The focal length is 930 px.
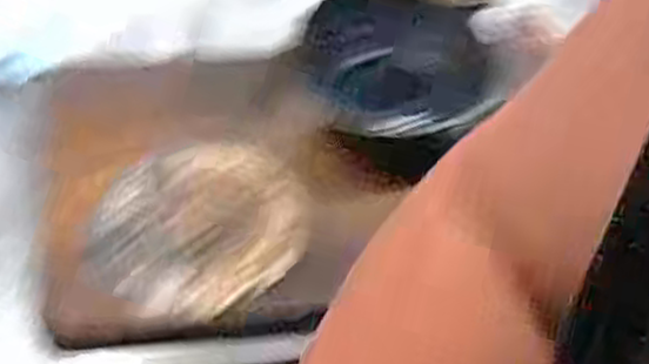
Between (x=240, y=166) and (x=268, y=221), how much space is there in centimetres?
6.4

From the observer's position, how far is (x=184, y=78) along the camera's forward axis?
3.090 ft

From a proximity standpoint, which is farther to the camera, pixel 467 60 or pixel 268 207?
pixel 467 60

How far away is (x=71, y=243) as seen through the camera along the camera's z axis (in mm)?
779

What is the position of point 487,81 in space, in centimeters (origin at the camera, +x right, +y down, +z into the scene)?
(16.5, -10.2, 93.8)

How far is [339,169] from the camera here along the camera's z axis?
0.858 m

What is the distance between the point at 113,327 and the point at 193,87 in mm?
286

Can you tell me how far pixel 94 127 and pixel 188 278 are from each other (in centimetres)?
26.9

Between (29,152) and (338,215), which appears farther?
(29,152)

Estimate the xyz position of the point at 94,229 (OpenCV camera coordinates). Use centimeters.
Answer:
(-19.2, 4.0, 78.7)

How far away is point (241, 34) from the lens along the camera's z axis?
48.29 inches

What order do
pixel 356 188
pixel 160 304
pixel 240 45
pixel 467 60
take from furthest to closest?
pixel 240 45 → pixel 467 60 → pixel 356 188 → pixel 160 304

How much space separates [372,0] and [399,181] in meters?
0.205

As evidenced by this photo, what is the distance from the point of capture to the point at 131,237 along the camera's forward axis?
78.9 cm

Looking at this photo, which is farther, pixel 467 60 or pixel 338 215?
pixel 467 60

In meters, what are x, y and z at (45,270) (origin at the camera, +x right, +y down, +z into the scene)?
(-0.228, 0.073, 0.772)

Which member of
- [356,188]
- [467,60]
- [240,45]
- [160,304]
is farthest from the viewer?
[240,45]

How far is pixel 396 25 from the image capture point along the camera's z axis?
3.122 ft

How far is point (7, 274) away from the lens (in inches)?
35.53

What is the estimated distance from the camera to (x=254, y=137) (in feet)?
2.806

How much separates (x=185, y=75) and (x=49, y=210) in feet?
0.715

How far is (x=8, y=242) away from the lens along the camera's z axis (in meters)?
0.914

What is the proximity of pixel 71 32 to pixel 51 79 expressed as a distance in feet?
0.851
